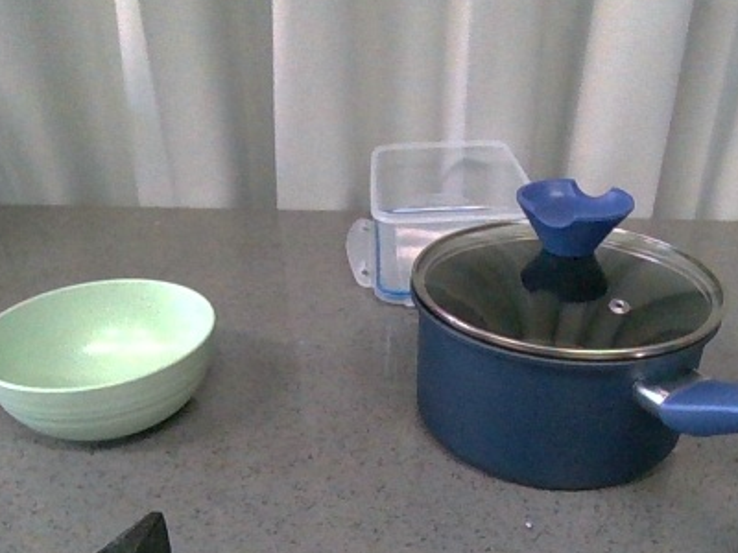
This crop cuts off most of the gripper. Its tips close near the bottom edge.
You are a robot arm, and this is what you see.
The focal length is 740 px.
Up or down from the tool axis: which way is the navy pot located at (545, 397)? Down.
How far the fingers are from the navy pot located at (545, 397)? 10.5 inches.
